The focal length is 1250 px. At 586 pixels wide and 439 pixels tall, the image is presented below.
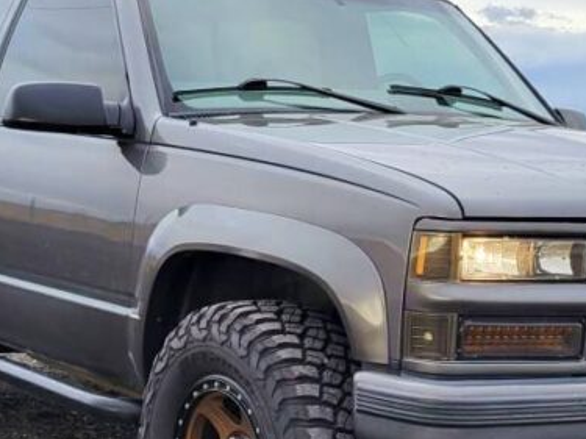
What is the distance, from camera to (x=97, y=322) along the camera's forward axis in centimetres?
416

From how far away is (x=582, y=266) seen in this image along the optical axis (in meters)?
3.17

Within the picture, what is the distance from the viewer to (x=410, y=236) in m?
3.07

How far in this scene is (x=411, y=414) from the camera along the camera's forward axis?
301 centimetres

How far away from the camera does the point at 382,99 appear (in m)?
4.41

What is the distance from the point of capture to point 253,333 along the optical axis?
3.39 meters

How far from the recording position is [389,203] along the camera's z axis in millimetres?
3135

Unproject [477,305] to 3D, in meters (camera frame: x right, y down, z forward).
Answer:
(0.45, 0.21, 3.05)

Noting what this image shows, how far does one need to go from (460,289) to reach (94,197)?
157 cm

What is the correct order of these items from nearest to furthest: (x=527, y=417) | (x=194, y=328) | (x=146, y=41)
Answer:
(x=527, y=417)
(x=194, y=328)
(x=146, y=41)

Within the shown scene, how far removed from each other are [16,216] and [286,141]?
1.43 metres

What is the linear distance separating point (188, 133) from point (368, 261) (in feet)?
3.09

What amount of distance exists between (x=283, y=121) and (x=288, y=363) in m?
0.95

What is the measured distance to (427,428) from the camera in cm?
300

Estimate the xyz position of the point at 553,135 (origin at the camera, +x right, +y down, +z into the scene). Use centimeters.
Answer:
(88, -28, 417)

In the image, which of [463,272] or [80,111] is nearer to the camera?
[463,272]

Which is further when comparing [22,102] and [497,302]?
[22,102]

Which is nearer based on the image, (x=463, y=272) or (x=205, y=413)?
(x=463, y=272)

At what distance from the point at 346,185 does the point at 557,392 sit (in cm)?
76

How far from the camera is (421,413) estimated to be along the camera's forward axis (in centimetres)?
299

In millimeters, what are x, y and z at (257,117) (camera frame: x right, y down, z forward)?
(-114, -325, 3996)

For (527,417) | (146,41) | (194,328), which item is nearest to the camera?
(527,417)

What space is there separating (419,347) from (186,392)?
85 cm
